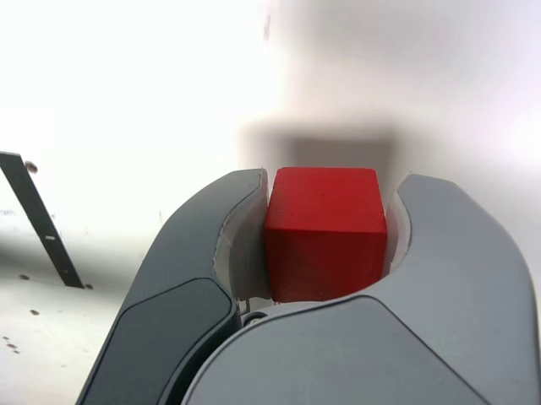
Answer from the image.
1. How much distance lies between the point at <527, 224> and the point at <120, 65>, point to point, in centimeters? Format: JSON
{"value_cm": 25.8}
2. depth of the point at <120, 65>
[centimeters] Format: JSON
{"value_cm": 17.2}
3. Range to the point at <67, 315>, in centimeters? Format: JSON
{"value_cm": 35.3}
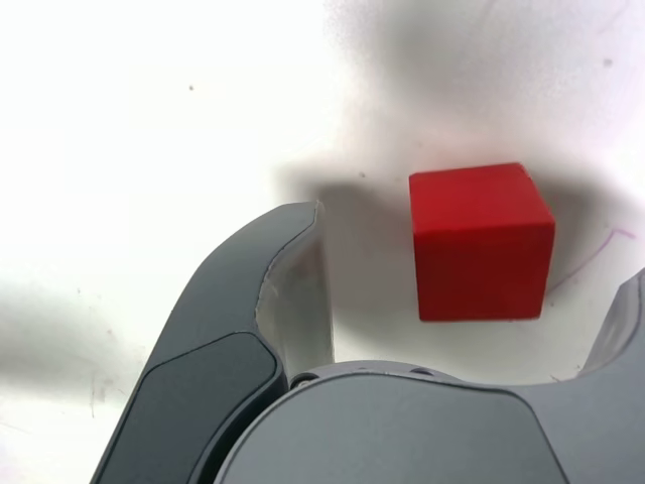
4. How much distance lies between the point at <125, 287> and the point at <119, 263>, point to point, in centimeters? Format: JSON
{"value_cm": 1.7}
5. depth of the point at <414, 105>
[centimeters] Format: JSON
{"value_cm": 13.5}
6. Range to the point at <387, 228>, in centimeters? Format: JSON
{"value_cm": 16.6}
